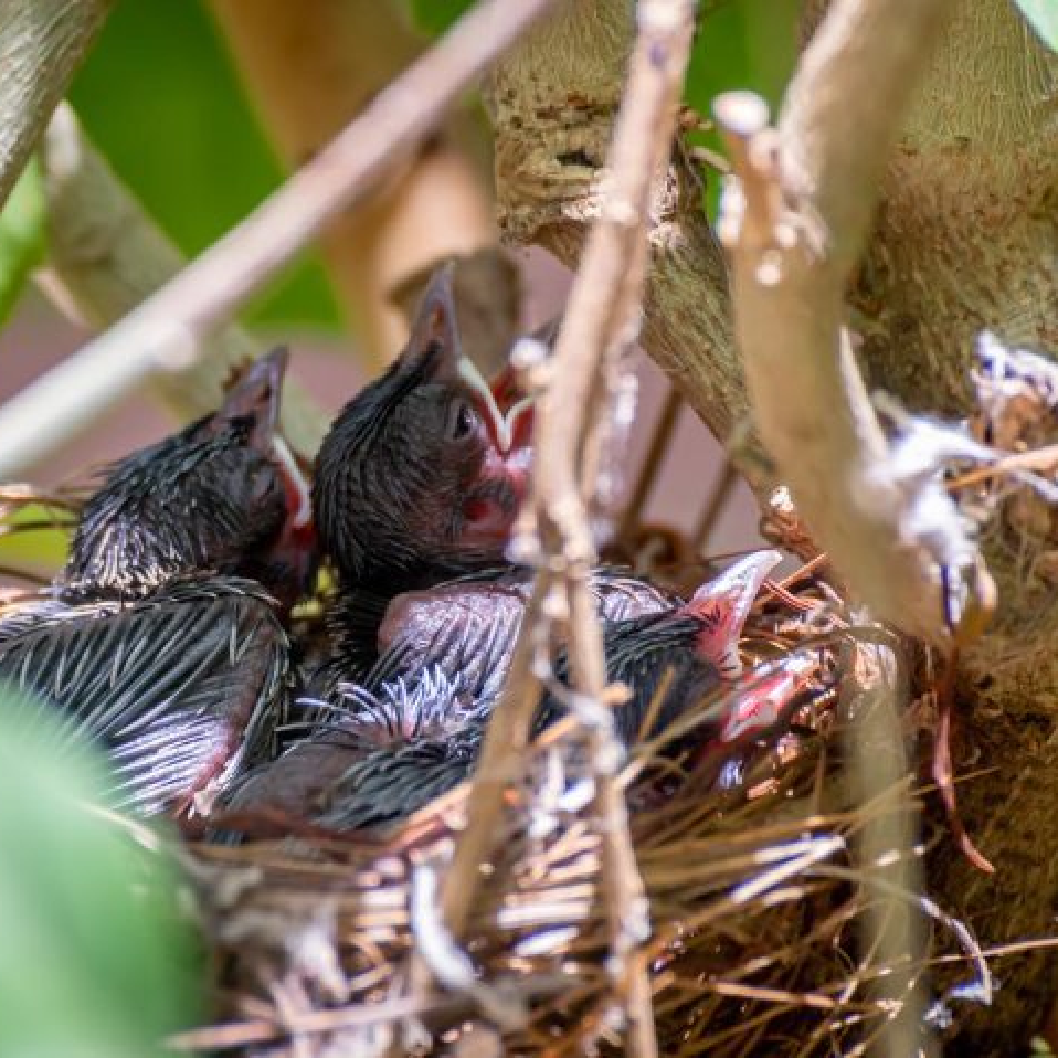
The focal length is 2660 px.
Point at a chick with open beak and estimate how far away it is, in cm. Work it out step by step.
Pixel: (173, 606)
Edges: (111, 796), (270, 354)
Size in the image = √((270 − 111)² + (796 − 354)²) = 470 px
Real size ≈ 6.1 cm
Depth = focal length × real size / size in the image = 2660 × 6.1 / 470 = 34.5 cm
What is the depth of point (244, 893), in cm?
25.9
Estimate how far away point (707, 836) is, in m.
0.28
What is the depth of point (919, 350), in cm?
29.7
